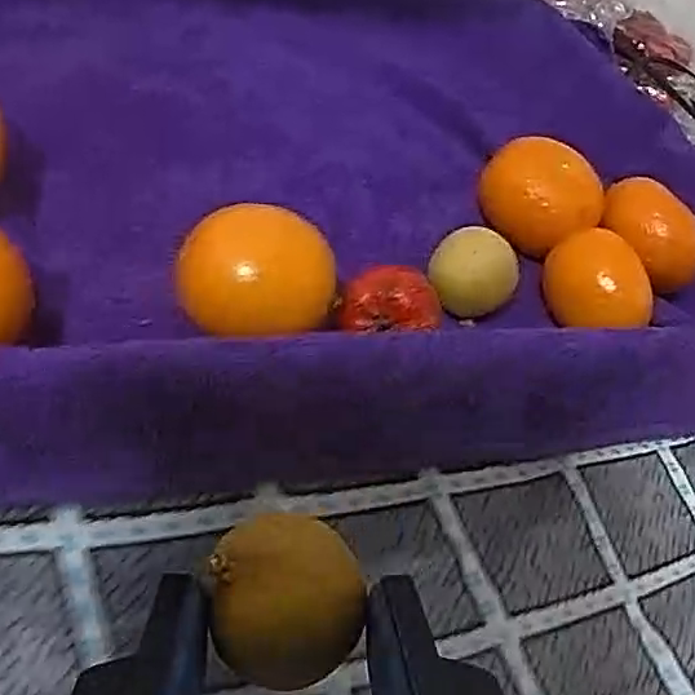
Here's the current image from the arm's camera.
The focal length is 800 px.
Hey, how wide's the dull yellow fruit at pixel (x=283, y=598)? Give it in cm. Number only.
2.3
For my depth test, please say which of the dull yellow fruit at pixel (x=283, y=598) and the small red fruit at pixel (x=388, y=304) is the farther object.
small red fruit
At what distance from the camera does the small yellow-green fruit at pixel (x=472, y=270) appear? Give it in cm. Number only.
19.9
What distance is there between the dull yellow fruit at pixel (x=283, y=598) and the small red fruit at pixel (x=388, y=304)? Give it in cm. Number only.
8.4
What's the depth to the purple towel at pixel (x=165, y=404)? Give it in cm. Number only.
13.3
